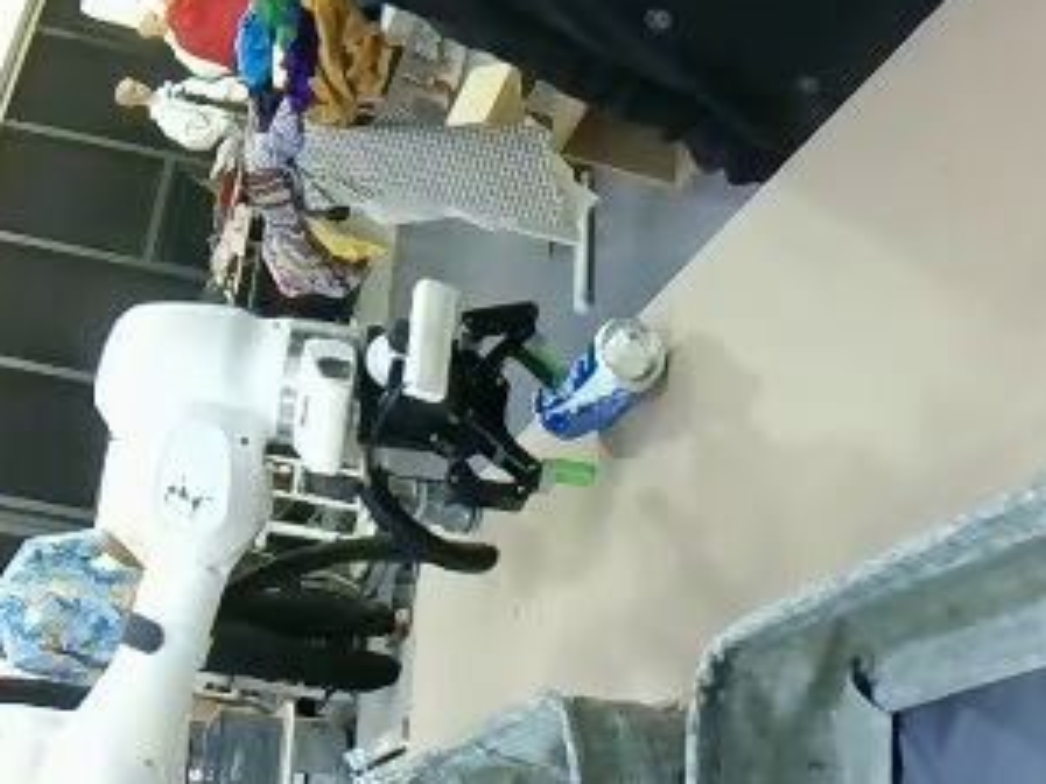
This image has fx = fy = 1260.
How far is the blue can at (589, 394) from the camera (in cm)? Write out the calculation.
True size ≈ 10.3 cm
Opposite edges: (552, 432), (654, 330)
Apparent size = √((654 - 552)² + (432 - 330)²) = 144 px
Distance from the camera = focal length · true size / apparent size = 1260 · 10.3 / 144 = 90.1 cm
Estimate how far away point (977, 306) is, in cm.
53.1
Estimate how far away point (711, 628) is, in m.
0.722
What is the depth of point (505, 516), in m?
1.124
